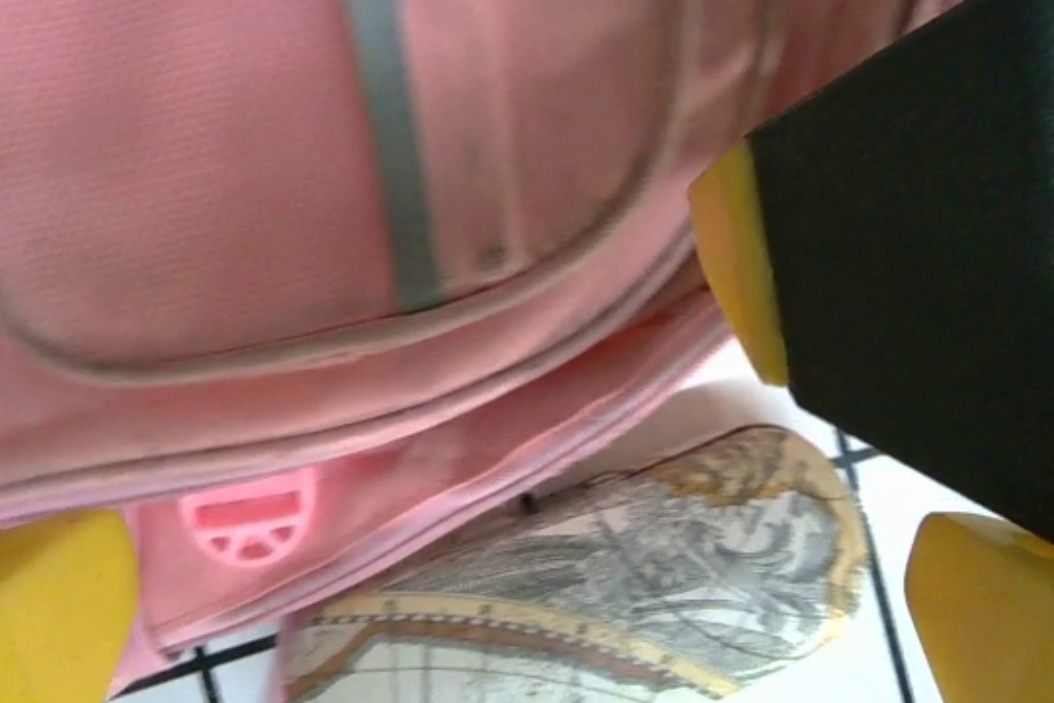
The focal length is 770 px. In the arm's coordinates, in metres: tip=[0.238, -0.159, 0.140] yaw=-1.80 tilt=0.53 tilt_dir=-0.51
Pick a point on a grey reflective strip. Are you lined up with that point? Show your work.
Grey reflective strip: pixel (397, 92)
Spot straight below the gripper: (453, 433)
Error right in the image ≈ -0.015 m
Error up in the image ≈ 0.067 m
Image right, in the arm's axes = (cos(yaw), sin(yaw)) = (cos(-1.80), sin(-1.80)) = (-0.227, -0.974)
Image up, in the arm's axes = (-sin(yaw), cos(yaw)) = (0.974, -0.227)
Move = error right × image right + error up × image up = -0.015 × (-0.227, -0.974) + 0.067 × (0.974, -0.227) = (0.069, -0.001) m
Goal = tip + move = (0.238, -0.159) + (0.069, -0.001) = (0.307, -0.160) m
Distance to move = √(0.069² + (-0.001)²) = 0.069 m
Lined up (within 0.02 m)? 0.069 ≥ 0.02, so no
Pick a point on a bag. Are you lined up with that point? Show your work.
Bag: pixel (305, 112)
Spot straight below the gripper: (453, 433)
Error right in the image ≈ -0.030 m
Error up in the image ≈ 0.064 m
Image right, in the arm's axes = (cos(yaw), sin(yaw)) = (cos(-1.80), sin(-1.80)) = (-0.227, -0.974)
Image up, in the arm's axes = (-sin(yaw), cos(yaw)) = (0.974, -0.227)
Move = error right × image right + error up × image up = -0.030 × (-0.227, -0.974) + 0.064 × (0.974, -0.227) = (0.069, 0.015) m
Goal = tip + move = (0.238, -0.159) + (0.069, 0.015) = (0.307, -0.144) m
Distance to move = √(0.069² + 0.015²) = 0.071 m
Lined up (within 0.02 m)? 0.071 ≥ 0.02, so no
